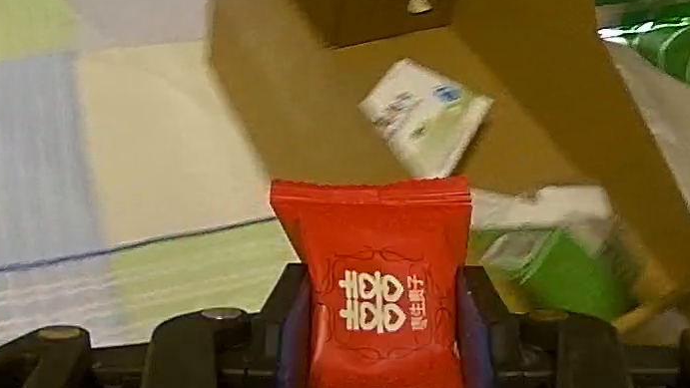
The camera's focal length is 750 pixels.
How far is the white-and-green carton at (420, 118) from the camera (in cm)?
49.1
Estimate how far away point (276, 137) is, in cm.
42.0
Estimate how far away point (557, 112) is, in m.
0.523
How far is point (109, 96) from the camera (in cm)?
46.8
